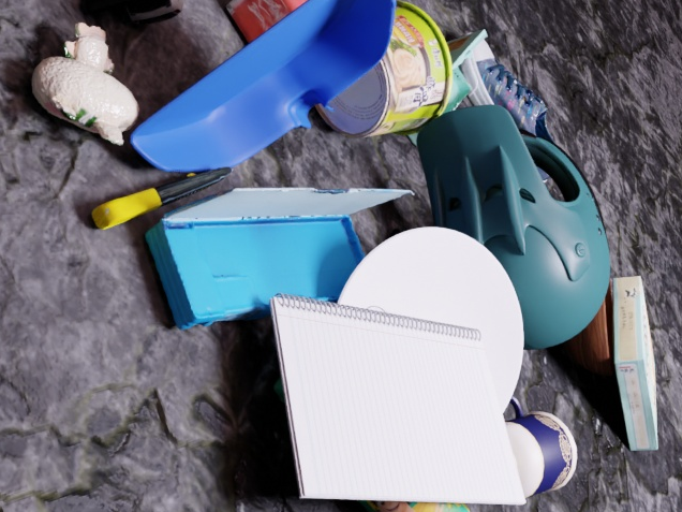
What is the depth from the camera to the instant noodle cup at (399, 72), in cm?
105.1
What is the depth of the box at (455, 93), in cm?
122.7
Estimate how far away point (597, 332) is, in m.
1.228
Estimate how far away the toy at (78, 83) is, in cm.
78.5
